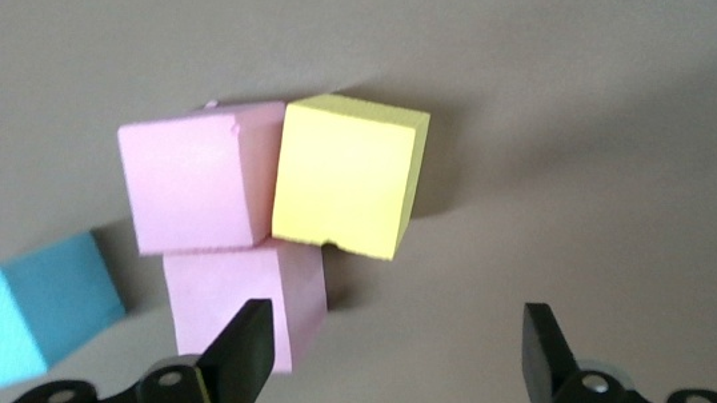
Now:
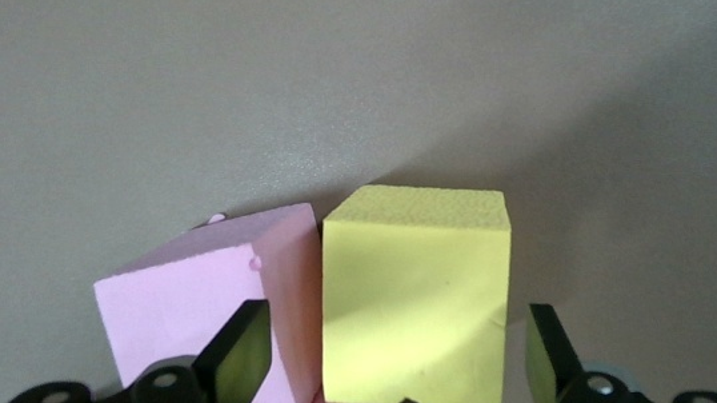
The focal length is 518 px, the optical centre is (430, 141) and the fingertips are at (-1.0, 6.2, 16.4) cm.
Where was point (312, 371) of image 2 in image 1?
[267, 218]
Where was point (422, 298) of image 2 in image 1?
[349, 169]
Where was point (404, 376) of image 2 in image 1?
[329, 223]
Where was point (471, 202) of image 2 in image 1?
[400, 113]
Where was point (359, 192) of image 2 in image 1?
[320, 96]
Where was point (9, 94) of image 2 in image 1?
out of view
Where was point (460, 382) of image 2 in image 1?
[367, 231]
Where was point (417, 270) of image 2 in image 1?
[348, 149]
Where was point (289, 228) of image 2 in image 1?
[264, 114]
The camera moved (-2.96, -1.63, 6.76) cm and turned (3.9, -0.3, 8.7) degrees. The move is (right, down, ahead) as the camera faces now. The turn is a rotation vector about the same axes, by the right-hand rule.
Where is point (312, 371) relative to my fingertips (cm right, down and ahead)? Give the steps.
Match in image 1: (267, 218)
Lens distortion: small
Without the rotation = (267, 218) rotated by (-3.9, 0.3, -8.7) degrees = (284, 278)
Parallax in y = 278 − 371 = -93 px
Pixels from centre = 278 − 141 = 137 px
Depth = (focal length × move down − pixels from centre × move ahead) ÷ parallax = (518 × (-1.63) − 137 × 6.76) ÷ (-93) = (-844.34 − 926.12) ÷ (-93) = -1770.46 ÷ (-93) = 19.0 cm
Right of the camera = (x − centre x) × depth ÷ focal length = (312 − 430) × 19.0 ÷ 518 = -4.3 cm
Down from the camera = (y − centre y) × depth ÷ focal length = (371 − 141) × 19.0 ÷ 518 = 8.4 cm
From the fingertips = (right, down, depth) − fingertips = (-4.3, 8.4, 19.0) − (-1.0, 6.2, 16.4) = (-3.3, 2.2, 2.6) cm
Between the fingers? no
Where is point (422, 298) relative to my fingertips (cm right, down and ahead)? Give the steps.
Match in image 1: (349, 169)
Lens distortion: small
Without the rotation = (349, 169) rotated by (-3.9, 0.3, -8.7) degrees = (359, 216)
Parallax in y = 216 − 298 = -82 px
Pixels from centre = 216 − 141 = 75 px
Depth = (focal length × move down − pixels from centre × move ahead) ÷ parallax = (518 × (-1.63) − 75 × 6.76) ÷ (-82) = (-844.34 − 507) ÷ (-82) = -1351.34 ÷ (-82) = 16.5 cm
Right of the camera = (x − centre x) × depth ÷ focal length = (422 − 430) × 16.5 ÷ 518 = -0.3 cm
Down from the camera = (y − centre y) × depth ÷ focal length = (298 − 141) × 16.5 ÷ 518 = 5.0 cm
From the fingertips = (right, down, depth) − fingertips = (-0.3, 5.0, 16.5) − (-1.0, 6.2, 16.4) = (0.7, -1.2, 0.1) cm
Between the fingers? maybe
